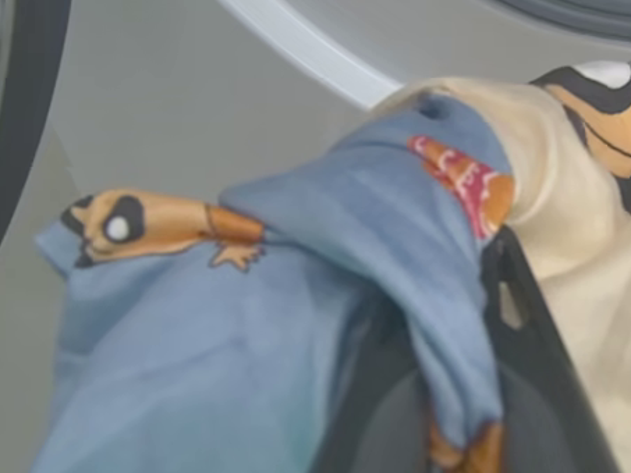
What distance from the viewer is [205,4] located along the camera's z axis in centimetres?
29.5

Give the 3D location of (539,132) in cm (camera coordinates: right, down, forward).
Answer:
(3.4, -1.5, 10.0)

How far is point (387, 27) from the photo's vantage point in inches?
11.93

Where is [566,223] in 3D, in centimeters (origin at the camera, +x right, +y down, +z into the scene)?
(3.6, -0.1, 9.6)

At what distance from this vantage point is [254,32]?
301 mm

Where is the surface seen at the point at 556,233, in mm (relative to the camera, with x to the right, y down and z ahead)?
(35, 0, 96)

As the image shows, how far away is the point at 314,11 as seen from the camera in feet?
1.002

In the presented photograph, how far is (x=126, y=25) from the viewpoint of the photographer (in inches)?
12.47

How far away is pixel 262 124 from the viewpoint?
1.143 feet

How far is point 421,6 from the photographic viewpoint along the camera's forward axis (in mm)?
290

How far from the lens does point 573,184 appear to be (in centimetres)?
9.8

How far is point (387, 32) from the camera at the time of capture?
0.305 meters
